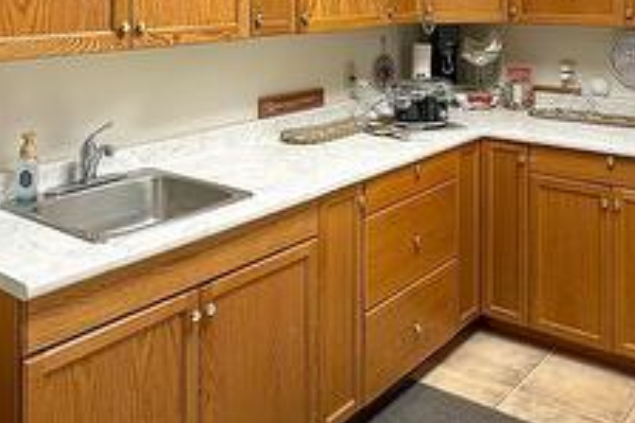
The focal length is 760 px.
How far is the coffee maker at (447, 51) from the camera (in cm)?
382.9
